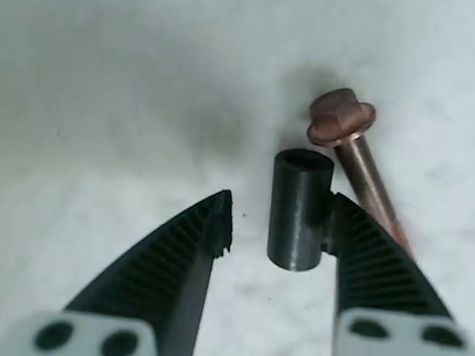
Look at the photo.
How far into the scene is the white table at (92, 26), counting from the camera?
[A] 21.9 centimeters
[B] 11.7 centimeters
B
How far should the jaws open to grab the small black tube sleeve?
1.8 centimeters.
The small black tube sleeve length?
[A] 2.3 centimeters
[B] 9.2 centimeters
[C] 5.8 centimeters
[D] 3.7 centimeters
D
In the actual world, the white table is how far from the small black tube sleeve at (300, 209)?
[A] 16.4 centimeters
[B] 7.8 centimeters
B
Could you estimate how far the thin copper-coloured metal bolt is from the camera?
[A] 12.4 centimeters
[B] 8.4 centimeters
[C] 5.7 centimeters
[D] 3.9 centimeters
A
